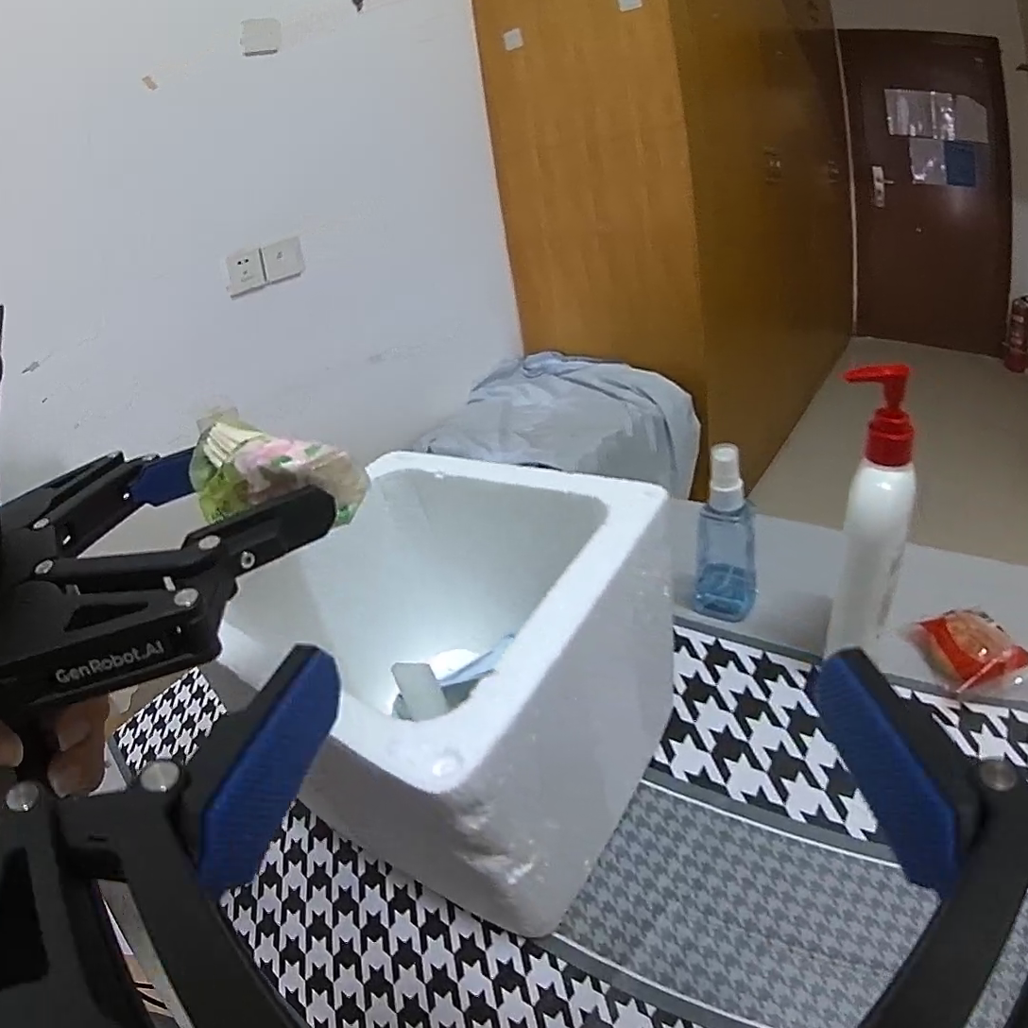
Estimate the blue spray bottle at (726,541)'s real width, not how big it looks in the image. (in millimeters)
40 millimeters
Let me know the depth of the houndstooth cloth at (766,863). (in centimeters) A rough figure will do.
24 centimeters
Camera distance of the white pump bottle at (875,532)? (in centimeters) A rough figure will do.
28 centimeters
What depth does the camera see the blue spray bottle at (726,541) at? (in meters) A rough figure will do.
0.38 meters
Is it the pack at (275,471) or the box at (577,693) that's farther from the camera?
the box
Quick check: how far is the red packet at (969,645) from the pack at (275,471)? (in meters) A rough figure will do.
0.40 meters
